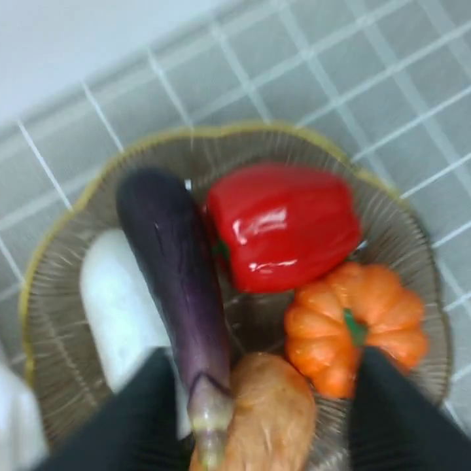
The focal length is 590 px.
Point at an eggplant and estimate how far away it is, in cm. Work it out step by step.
Position in the image: (161, 221)
Endpoints: (143, 168), (229, 422)
Apparent size = √((229 − 143)² + (422 − 168)²) = 268 px
Physical size ≈ 14.2 cm
Distance = focal length × physical size / apparent size = 590 × 14.2 / 268 = 31.3 cm
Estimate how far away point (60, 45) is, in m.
0.360
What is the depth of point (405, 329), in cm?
33.1
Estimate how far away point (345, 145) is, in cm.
41.0
